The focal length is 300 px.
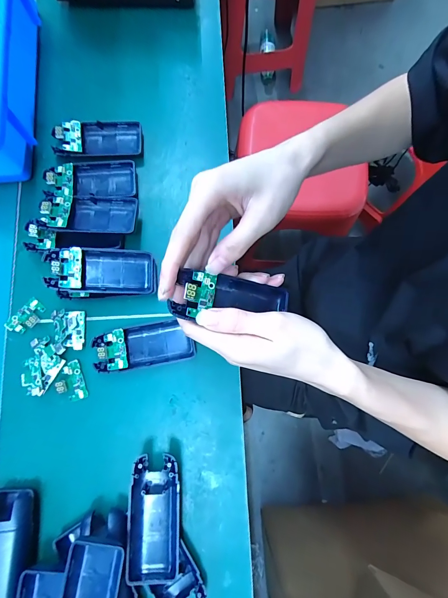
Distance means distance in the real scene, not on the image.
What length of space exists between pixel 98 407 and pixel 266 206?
0.26 metres

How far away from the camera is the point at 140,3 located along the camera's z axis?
0.40m

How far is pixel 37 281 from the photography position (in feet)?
1.09

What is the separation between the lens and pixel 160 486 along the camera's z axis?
283 millimetres

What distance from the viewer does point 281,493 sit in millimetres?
990

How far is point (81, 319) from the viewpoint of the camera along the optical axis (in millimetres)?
322

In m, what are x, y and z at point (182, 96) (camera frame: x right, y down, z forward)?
(-0.054, -0.261, 0.387)

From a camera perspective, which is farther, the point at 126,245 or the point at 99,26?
the point at 99,26

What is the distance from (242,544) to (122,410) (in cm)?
17.8

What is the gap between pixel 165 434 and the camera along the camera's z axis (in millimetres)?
312

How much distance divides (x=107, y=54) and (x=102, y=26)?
0.121 ft

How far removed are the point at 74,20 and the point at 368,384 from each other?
0.57 meters

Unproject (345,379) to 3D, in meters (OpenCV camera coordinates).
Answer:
(0.097, 0.065, 0.241)

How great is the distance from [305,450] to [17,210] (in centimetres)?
107.5

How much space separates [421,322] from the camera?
1.051 ft

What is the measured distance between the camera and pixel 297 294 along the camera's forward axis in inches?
19.14

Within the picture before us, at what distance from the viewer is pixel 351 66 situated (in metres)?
1.33

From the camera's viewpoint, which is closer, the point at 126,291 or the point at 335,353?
the point at 335,353

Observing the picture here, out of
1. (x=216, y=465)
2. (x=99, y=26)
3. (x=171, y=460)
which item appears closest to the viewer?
(x=171, y=460)

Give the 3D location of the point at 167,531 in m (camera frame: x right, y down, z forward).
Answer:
(-0.053, 0.217, 0.281)

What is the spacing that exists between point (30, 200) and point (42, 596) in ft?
1.29

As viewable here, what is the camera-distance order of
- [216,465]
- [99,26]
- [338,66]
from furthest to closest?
[338,66] → [99,26] → [216,465]

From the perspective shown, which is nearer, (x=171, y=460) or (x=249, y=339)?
(x=249, y=339)
